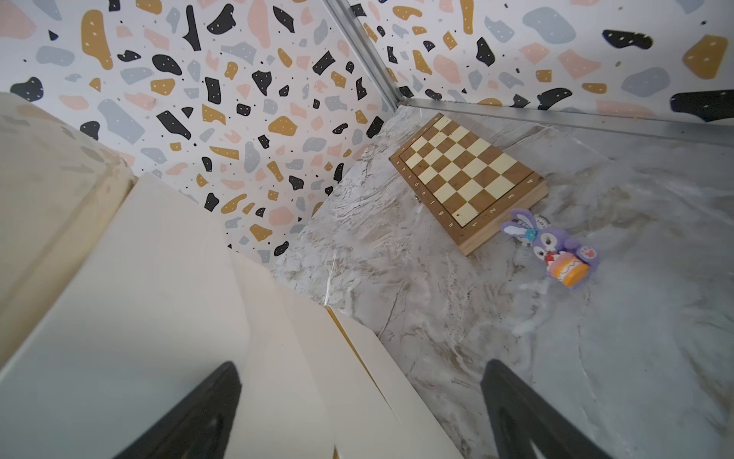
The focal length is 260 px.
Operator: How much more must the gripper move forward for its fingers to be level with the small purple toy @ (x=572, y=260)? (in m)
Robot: 0.135 metres
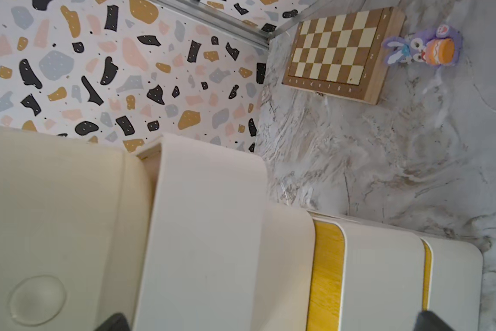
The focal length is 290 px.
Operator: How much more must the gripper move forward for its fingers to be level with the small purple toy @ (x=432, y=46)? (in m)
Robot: 0.278 metres
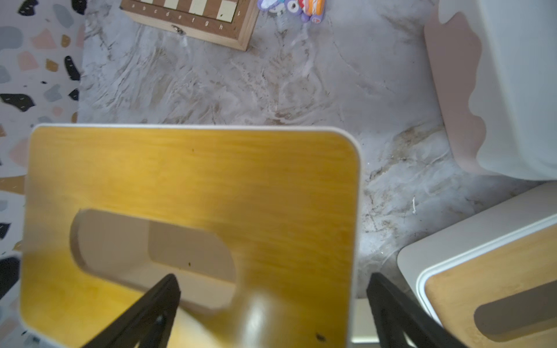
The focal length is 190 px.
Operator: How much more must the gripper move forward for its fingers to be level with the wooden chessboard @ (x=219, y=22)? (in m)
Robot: 0.270 metres
